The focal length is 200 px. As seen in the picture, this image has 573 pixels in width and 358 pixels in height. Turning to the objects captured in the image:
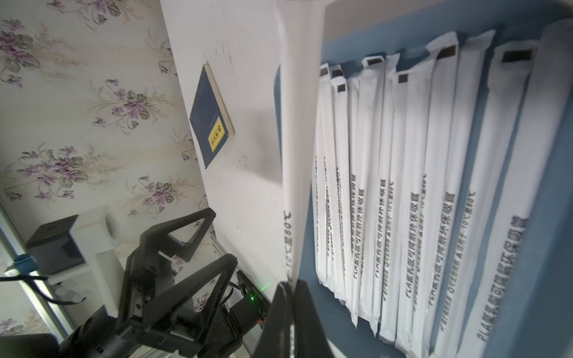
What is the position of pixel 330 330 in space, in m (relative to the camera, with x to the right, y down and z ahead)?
(0.049, 0.156, 0.221)

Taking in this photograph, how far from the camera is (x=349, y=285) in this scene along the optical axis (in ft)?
0.699

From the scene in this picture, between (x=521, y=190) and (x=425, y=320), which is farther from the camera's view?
(x=425, y=320)

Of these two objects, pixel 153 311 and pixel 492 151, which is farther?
pixel 153 311

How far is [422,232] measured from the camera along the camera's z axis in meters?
0.144

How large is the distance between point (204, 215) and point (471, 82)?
0.947 ft

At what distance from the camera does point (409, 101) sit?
0.126 meters

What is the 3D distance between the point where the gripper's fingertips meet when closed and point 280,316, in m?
0.024

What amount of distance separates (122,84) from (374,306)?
69.8 cm

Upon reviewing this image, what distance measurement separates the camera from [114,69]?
19.96 inches

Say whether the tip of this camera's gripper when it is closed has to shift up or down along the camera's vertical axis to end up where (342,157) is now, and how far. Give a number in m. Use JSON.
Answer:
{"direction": "up", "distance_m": 0.068}

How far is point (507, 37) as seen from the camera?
91mm

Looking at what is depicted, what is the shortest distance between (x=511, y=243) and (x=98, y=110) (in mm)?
737

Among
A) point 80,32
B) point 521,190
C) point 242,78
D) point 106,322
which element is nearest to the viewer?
point 521,190

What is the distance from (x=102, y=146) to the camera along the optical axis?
51.8 centimetres

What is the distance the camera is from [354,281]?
0.652ft

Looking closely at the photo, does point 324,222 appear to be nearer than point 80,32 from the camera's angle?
Yes

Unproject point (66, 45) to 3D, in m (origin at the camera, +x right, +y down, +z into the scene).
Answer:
(-0.493, -0.277, 0.449)

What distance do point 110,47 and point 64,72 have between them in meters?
0.112

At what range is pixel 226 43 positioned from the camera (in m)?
0.269

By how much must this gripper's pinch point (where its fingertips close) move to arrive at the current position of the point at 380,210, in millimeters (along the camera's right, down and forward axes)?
(76, -27, 68)

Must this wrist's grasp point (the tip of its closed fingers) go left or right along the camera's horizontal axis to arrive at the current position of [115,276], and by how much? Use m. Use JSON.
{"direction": "left", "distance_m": 0.157}

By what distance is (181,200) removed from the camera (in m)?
0.654

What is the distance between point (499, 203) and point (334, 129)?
0.364ft

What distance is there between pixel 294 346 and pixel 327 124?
149mm

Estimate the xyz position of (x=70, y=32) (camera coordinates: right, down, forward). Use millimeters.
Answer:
(-484, -304, 449)

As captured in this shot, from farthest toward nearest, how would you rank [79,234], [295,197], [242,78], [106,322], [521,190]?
[242,78], [106,322], [79,234], [521,190], [295,197]
